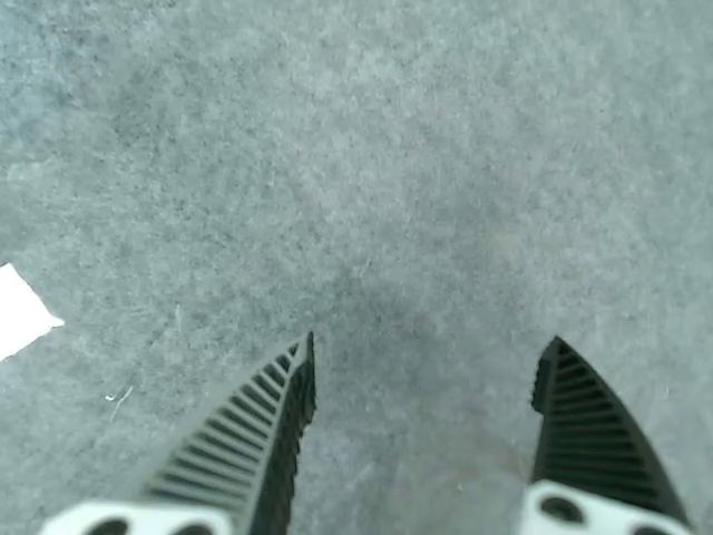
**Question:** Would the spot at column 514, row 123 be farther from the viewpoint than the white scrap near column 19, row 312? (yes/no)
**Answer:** Yes

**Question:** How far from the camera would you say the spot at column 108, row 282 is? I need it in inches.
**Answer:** 6.3 inches

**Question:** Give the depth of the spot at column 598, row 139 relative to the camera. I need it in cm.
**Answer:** 20.9 centimetres

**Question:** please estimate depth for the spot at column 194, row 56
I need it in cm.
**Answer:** 16.2 centimetres

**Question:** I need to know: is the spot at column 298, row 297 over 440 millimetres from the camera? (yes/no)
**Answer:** No

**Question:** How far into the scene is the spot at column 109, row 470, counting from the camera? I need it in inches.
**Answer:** 6.4 inches

